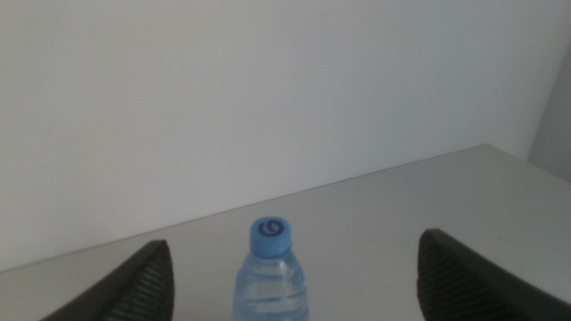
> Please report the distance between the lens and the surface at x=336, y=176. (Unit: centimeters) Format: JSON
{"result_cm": 66.6}
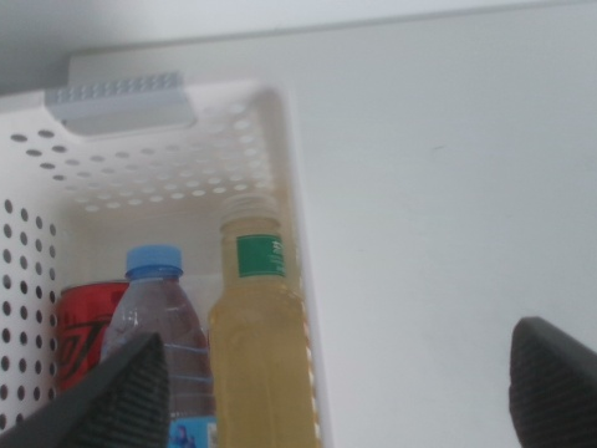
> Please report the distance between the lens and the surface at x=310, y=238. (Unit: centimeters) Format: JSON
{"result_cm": 42.6}
